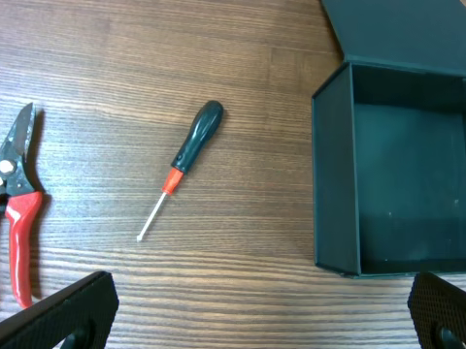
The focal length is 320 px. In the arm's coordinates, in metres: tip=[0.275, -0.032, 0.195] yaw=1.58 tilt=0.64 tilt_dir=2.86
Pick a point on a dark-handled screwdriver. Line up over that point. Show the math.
Dark-handled screwdriver: pixel (208, 119)
Spot straight below the gripper: (217, 244)
Error right in the picture: about -0.013 m
Error up in the picture: about 0.115 m
Picture right, in the arm's axes = (cos(yaw), sin(yaw)) = (cos(1.58), sin(1.58)) = (-0.009, 1.000)
Picture up, in the arm's axes = (-sin(yaw), cos(yaw)) = (-1.000, -0.009)
Move = error right * picture right + error up * picture up = -0.013 * (-0.009, 1.000) + 0.115 * (-1.000, -0.009) = (-0.115, -0.014) m
New position = tip + move = (0.275, -0.032) + (-0.115, -0.014) = (0.160, -0.046) m
Distance to move = sqrt((-0.115)^2 + (-0.014)^2) = 0.116 m
Lined up already (within 0.02 m)? 0.116 >= 0.02, so no
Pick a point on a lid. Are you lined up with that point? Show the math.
Lid: pixel (423, 35)
Spot straight below the gripper: (217, 244)
Error right in the picture: about 0.197 m
Error up in the picture: about 0.209 m
Picture right, in the arm's axes = (cos(yaw), sin(yaw)) = (cos(1.58), sin(1.58)) = (-0.009, 1.000)
Picture up, in the arm's axes = (-sin(yaw), cos(yaw)) = (-1.000, -0.009)
Move = error right * picture right + error up * picture up = 0.197 * (-0.009, 1.000) + 0.209 * (-1.000, -0.009) = (-0.211, 0.195) m
New position = tip + move = (0.275, -0.032) + (-0.211, 0.195) = (0.064, 0.163) m
Distance to move = sqrt((-0.211)^2 + 0.195^2) = 0.287 m
Lined up (within 0.02 m)? 0.287 >= 0.02, so no
